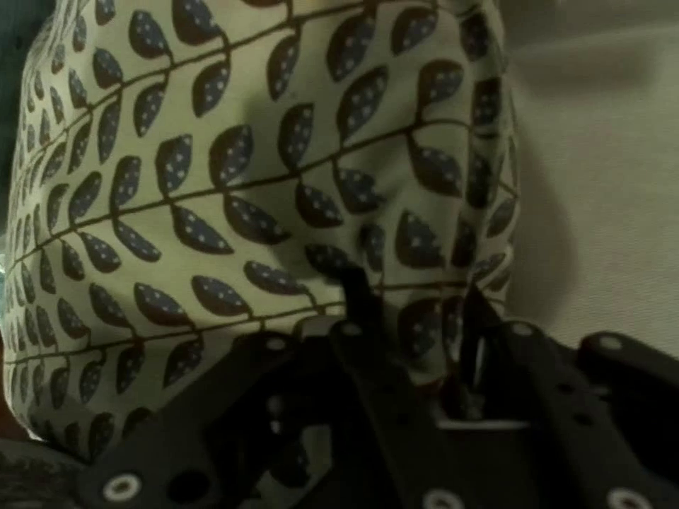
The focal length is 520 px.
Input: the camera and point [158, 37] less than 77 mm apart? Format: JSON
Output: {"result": false}
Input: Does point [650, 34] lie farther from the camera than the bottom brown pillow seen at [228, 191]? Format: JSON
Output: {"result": true}
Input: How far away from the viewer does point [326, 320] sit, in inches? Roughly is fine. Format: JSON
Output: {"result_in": 6}
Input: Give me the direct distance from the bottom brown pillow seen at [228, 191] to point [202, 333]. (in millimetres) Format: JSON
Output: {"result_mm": 48}
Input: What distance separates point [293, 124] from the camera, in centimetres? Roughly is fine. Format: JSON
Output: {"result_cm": 15}
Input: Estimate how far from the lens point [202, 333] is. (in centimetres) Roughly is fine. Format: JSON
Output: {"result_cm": 17}
